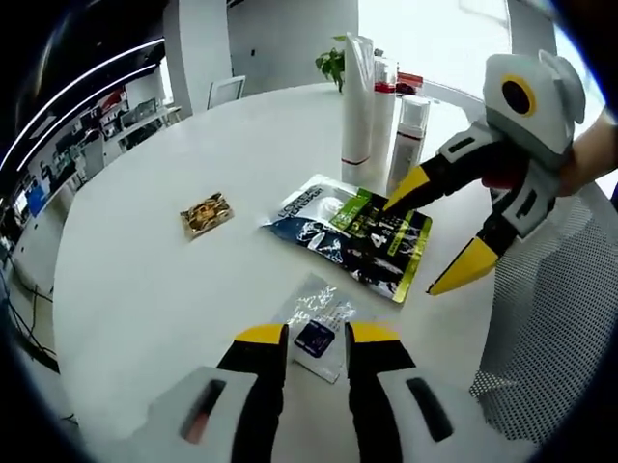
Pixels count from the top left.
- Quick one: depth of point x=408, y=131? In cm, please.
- 17.9 centimetres.
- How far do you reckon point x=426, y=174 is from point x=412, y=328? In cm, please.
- 12.0 centimetres.
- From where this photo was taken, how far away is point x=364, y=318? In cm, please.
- 14.2 centimetres.
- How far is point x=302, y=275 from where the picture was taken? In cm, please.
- 17.1 centimetres.
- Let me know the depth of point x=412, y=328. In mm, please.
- 133 millimetres.
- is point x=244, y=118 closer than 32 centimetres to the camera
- Nope.
